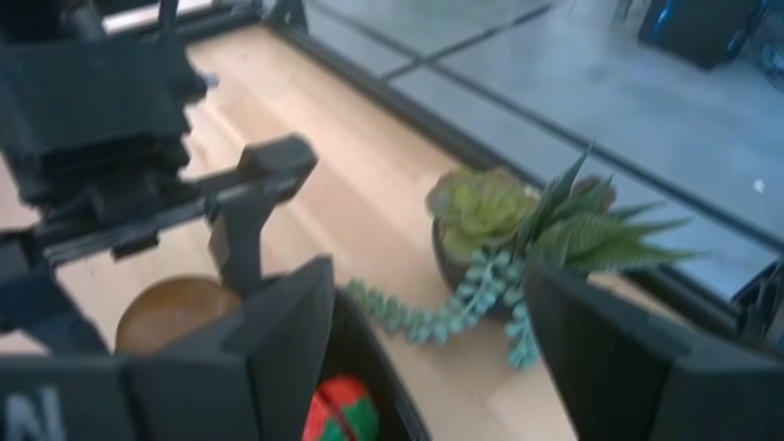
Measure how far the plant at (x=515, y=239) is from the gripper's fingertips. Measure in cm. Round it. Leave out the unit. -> 14
